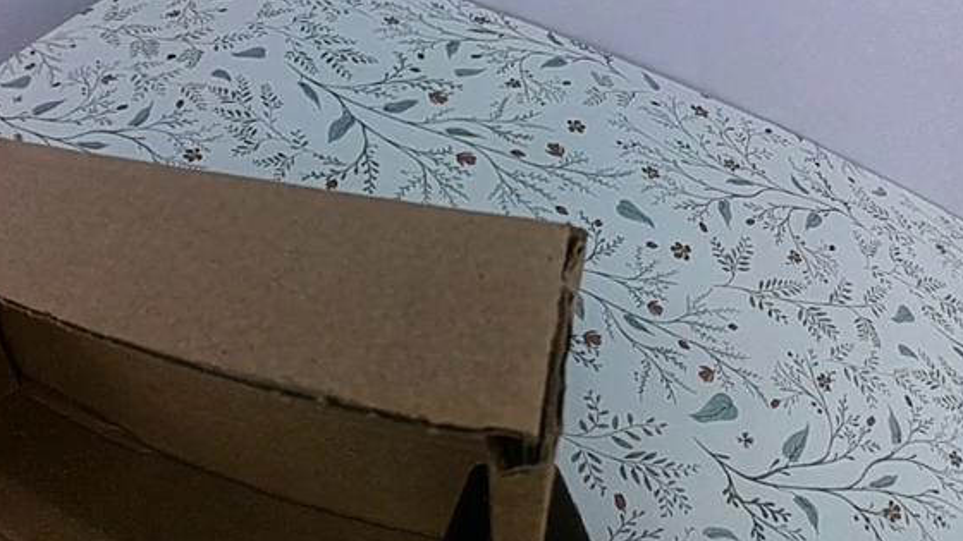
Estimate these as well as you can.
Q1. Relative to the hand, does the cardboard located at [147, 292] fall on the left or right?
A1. Relative to the gripper, the cardboard located at [147, 292] is on the left.

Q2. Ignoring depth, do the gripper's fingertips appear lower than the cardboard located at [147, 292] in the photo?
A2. Yes.

